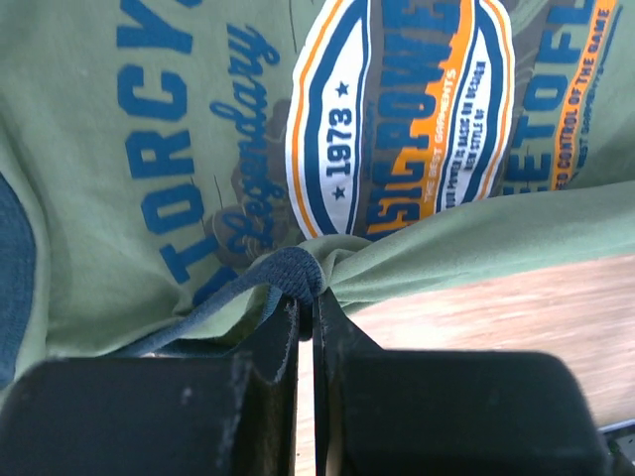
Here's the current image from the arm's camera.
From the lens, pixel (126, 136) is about 6in away.
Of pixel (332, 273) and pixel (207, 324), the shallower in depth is pixel (332, 273).
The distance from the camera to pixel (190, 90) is 6in.
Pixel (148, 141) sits 7in from the camera.
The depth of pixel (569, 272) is 12in.
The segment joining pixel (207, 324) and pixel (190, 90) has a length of 4in.
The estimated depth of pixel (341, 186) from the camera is 8in.
